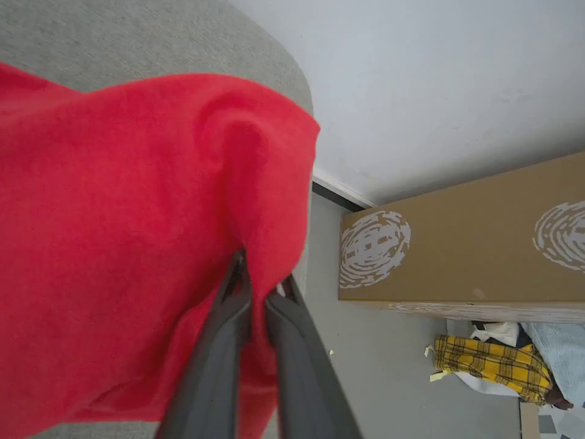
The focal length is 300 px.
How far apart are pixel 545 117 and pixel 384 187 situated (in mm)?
348

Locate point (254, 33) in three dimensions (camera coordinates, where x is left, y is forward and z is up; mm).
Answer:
(42, 323, 204)

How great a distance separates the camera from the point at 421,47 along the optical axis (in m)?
0.448

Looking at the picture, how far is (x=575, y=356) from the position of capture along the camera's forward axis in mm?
899

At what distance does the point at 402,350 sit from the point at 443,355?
0.166 meters

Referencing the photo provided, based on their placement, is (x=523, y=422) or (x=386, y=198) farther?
(x=523, y=422)

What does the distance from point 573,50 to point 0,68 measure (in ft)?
2.039

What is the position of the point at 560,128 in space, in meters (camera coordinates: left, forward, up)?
(-0.478, 0.571, 0.162)

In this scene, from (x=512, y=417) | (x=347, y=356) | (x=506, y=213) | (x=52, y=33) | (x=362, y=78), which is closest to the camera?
(x=52, y=33)

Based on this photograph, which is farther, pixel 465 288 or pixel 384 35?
pixel 465 288

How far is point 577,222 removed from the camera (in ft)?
1.627

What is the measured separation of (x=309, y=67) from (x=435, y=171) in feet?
1.330

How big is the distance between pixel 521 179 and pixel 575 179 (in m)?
0.073

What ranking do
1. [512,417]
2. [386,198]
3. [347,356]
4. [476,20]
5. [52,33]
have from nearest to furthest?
1. [52,33]
2. [476,20]
3. [347,356]
4. [386,198]
5. [512,417]

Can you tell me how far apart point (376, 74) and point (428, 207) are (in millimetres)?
316

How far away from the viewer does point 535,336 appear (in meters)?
0.929

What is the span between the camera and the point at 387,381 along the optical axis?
832 mm

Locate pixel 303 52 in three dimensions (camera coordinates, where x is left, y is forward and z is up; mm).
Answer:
(-16, 465, 258)

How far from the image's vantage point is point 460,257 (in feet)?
1.999

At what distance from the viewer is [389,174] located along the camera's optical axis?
2.497 feet

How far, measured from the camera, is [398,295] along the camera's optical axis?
68.1cm

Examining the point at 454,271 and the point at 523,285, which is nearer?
the point at 523,285

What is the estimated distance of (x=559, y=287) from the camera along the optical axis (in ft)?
1.621
